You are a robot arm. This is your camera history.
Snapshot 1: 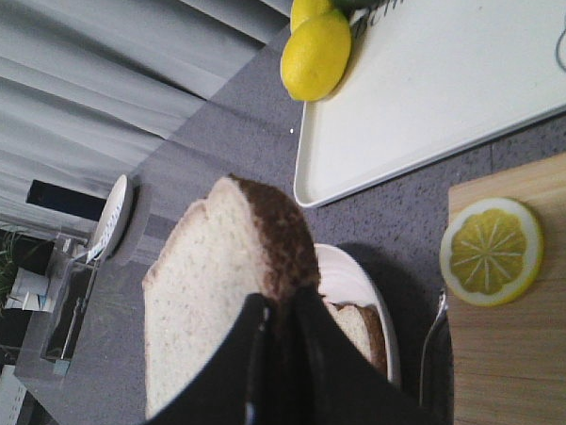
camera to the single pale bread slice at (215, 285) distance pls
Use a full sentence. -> The camera is separated from the single pale bread slice at (215, 285) by 14.1 centimeters.
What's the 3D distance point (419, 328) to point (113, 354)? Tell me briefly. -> The distance of point (419, 328) from point (113, 354) is about 69.7 centimeters.
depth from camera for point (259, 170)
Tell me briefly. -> From the lens, point (259, 170) is about 55.4 centimeters away.
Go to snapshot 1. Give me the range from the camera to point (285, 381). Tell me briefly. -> The distance from the camera to point (285, 381) is 9.5 centimeters.
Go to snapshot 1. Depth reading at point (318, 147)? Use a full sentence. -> Seen from the camera, point (318, 147) lies at a depth of 45.3 centimeters.
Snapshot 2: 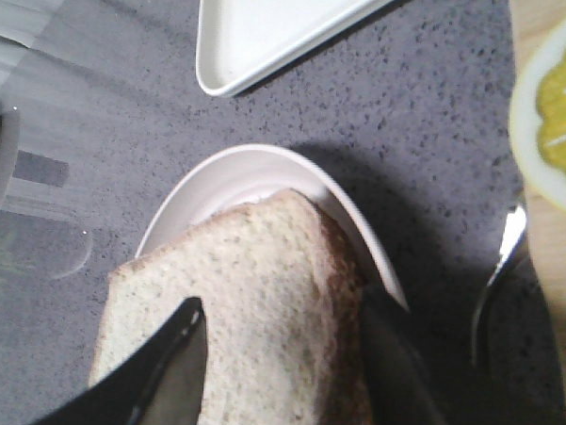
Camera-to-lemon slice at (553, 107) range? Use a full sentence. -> The photo places the lemon slice at (553, 107) at a depth of 11.8 centimeters.
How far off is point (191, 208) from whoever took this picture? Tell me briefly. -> The distance from the camera to point (191, 208) is 24.0 centimeters.
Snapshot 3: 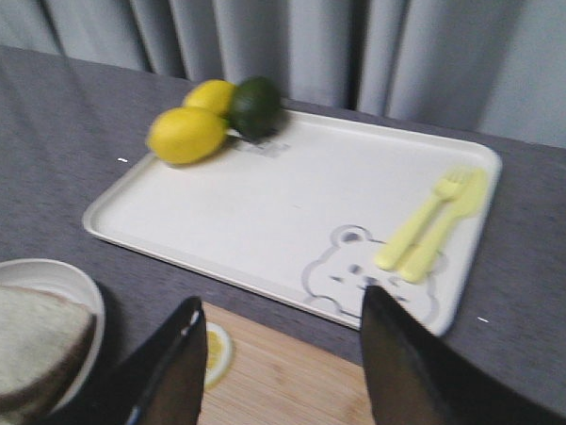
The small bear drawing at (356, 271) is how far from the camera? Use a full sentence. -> From where the picture was taken, the small bear drawing at (356, 271) is about 41.5 centimeters away.
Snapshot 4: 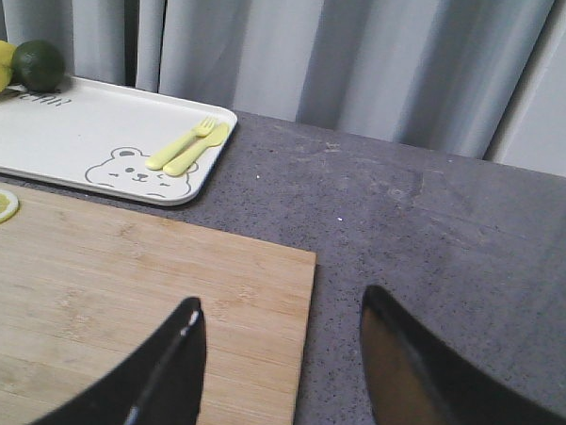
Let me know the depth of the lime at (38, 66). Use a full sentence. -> The lime at (38, 66) lies at roughly 61.9 centimeters from the camera.
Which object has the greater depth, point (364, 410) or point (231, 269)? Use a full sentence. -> Looking at point (364, 410) and point (231, 269), the one further back is point (231, 269).
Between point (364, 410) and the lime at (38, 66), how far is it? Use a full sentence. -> Measured in 3D, the distance from the lime at (38, 66) to point (364, 410) is 58.5 centimeters.
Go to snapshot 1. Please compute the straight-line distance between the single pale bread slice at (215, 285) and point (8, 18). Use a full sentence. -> The straight-line distance between the single pale bread slice at (215, 285) and point (8, 18) is 80.8 centimeters.
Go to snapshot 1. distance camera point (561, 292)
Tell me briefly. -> Point (561, 292) has a depth from the camera of 21.5 centimeters.
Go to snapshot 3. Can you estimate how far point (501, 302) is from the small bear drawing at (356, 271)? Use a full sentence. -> distance from the small bear drawing at (356, 271) to point (501, 302) is roughly 11.8 centimeters
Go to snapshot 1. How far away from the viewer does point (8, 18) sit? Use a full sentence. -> Relative to the camera, point (8, 18) sits at a depth of 74.2 centimeters.
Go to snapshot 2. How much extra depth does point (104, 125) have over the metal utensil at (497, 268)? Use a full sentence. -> Along the viewing axis, point (104, 125) lies beyond the metal utensil at (497, 268) by 27.4 centimeters.
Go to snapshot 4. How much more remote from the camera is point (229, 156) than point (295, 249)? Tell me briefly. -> The range offset of point (229, 156) beyond point (295, 249) is 16.5 centimeters.
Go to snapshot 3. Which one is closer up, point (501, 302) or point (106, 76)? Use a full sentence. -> Between point (501, 302) and point (106, 76), the lens is nearest to point (501, 302).
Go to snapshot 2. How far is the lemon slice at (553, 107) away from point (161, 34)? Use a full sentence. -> The Euclidean distance from the lemon slice at (553, 107) to point (161, 34) measures 31.7 centimeters.
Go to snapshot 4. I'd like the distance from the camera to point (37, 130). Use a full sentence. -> Seen from the camera, point (37, 130) lies at a depth of 56.5 centimeters.
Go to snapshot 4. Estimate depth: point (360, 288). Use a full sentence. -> As far as I can tell, point (360, 288) is 43.5 centimeters from the camera.
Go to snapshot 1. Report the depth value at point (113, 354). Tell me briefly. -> Point (113, 354) lies at roughly 83.2 centimeters from the camera.
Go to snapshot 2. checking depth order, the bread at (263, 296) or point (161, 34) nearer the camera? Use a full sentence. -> Of the bread at (263, 296) and point (161, 34), the shallower in depth is the bread at (263, 296).
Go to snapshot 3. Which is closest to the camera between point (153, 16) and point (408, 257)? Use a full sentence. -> For point (153, 16) versus point (408, 257), closer to the camera is point (408, 257).
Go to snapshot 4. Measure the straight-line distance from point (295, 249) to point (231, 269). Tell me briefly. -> The distance from point (295, 249) to point (231, 269) is 6.7 centimeters.
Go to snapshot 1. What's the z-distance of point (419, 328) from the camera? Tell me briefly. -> The z-distance from the camera to point (419, 328) is 27.8 centimeters.
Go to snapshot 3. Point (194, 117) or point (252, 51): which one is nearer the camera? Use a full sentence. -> Between point (194, 117) and point (252, 51), the one closer to the camera is point (194, 117).
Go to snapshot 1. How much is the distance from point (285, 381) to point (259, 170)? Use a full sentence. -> The real-world distance between point (285, 381) and point (259, 170) is approximately 46.8 centimeters.
